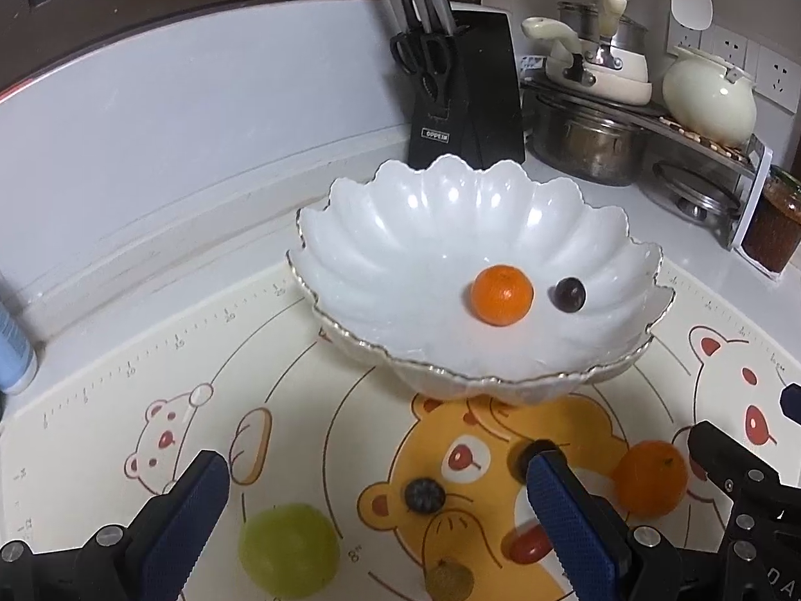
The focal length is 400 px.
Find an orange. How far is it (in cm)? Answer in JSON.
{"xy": [501, 290], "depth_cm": 26.4}
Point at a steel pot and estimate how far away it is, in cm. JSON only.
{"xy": [591, 144], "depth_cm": 45.7}
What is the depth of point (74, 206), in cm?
28.2
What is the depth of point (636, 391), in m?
0.24
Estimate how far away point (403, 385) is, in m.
0.26
